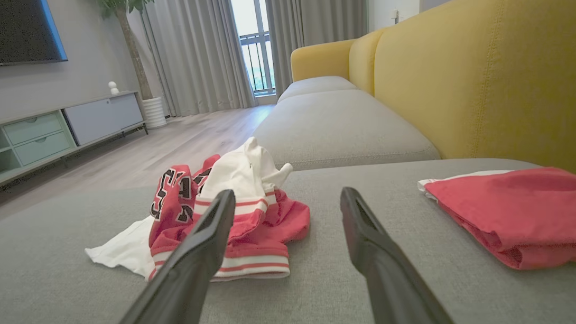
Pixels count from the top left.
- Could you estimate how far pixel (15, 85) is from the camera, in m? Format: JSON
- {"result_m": 1.966}
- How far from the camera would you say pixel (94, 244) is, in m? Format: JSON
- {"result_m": 0.333}
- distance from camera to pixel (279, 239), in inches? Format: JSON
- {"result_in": 9.9}
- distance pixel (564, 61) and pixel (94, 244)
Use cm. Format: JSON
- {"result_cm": 84.1}
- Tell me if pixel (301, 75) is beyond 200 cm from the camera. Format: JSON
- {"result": true}
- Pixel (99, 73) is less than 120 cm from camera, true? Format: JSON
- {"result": false}
